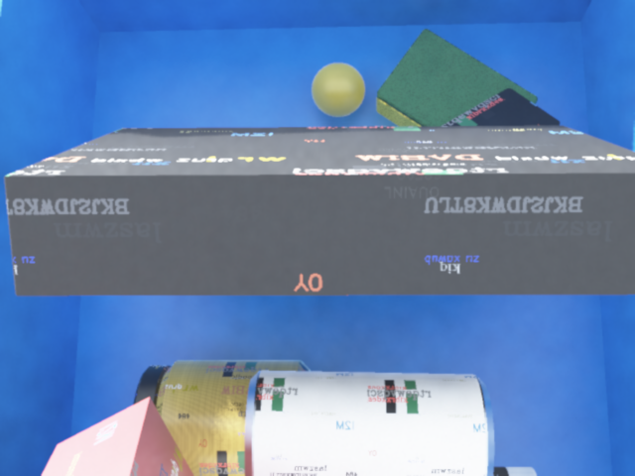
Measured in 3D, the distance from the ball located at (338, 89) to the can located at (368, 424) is 27.7cm.
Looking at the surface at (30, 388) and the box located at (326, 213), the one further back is the surface at (30, 388).
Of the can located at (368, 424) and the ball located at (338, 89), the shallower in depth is the can.
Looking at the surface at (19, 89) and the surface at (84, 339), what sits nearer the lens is the surface at (19, 89).
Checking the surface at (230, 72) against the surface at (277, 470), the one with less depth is the surface at (277, 470).
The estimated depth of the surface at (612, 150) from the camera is 40.6cm.
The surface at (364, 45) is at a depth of 64.1cm.
